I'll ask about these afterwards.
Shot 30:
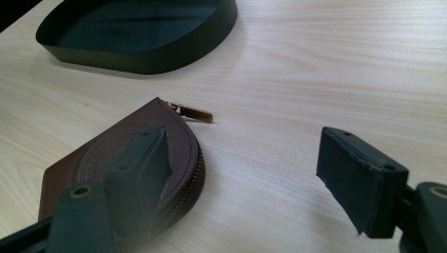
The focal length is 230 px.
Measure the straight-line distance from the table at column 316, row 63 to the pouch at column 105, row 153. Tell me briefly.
approx 17.1 centimeters
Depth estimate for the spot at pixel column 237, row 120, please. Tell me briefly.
Roughly 17.4 centimeters from the viewpoint.
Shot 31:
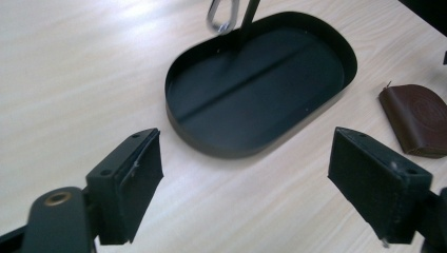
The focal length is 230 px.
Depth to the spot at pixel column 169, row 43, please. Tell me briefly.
The depth is 31.8 centimeters.
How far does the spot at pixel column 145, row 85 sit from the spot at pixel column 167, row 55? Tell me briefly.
Around 5.6 centimeters, point to point.
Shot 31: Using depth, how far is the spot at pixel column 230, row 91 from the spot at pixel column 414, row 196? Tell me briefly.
Estimated: 25.0 centimeters.
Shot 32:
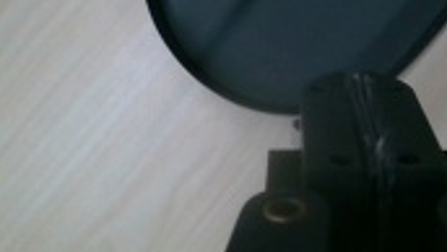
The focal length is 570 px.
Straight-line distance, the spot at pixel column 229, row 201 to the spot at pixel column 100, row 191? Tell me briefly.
About 7.3 centimeters, straight-line.
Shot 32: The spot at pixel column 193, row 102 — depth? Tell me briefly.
The depth is 31.3 centimeters.
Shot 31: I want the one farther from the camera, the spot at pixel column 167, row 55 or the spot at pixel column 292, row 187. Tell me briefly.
Farther: the spot at pixel column 167, row 55
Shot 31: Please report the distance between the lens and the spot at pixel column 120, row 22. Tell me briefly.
The spot at pixel column 120, row 22 sits about 31.9 centimeters away.
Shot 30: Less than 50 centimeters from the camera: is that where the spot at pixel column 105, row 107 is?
yes
